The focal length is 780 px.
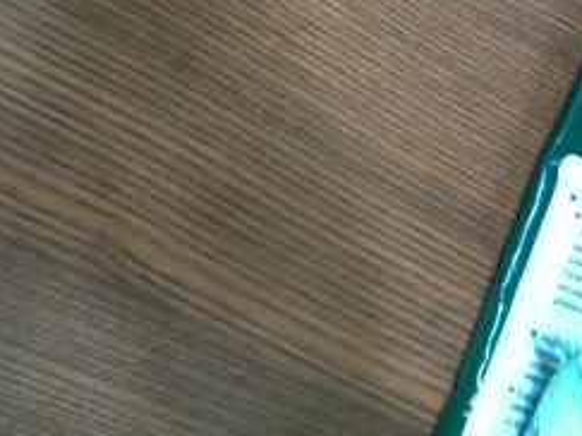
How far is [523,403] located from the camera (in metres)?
0.214

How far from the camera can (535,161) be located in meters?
0.225

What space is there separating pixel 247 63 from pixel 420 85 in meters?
0.046

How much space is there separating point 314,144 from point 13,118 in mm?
76

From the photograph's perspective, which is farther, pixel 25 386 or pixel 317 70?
pixel 317 70

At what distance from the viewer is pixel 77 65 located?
0.180 metres

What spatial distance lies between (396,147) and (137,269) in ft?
0.243

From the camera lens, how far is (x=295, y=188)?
0.660 ft

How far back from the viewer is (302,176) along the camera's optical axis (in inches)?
7.94

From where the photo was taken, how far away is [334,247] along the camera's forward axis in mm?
206

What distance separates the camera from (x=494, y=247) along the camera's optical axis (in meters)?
0.222

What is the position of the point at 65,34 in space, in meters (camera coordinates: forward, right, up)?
(0.178, -0.053, 0.044)

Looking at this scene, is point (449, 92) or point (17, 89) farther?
point (449, 92)

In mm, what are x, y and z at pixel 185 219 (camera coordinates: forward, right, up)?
(191, -26, 0)

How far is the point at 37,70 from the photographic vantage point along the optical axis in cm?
17.6

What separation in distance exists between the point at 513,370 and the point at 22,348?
0.124 meters

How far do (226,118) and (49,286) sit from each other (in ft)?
0.196

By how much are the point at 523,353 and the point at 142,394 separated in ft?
0.320

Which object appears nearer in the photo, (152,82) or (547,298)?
(152,82)

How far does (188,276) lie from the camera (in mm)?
192

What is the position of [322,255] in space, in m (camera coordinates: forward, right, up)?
(0.205, 0.007, -0.009)
